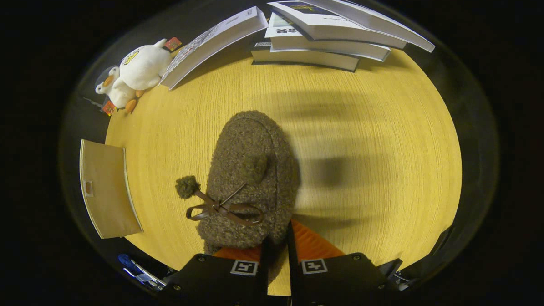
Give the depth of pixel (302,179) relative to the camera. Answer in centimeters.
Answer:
15.8 cm
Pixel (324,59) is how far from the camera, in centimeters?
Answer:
17.1 cm
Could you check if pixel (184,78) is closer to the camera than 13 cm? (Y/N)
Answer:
N
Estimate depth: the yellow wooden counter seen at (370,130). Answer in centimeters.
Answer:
15.7 cm
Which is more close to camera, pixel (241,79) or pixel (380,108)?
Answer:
Pixel (380,108)
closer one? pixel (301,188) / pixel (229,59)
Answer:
Pixel (301,188)
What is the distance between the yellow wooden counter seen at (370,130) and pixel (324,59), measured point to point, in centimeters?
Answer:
14.2 cm
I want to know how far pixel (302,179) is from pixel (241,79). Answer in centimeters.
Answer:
20.2 cm
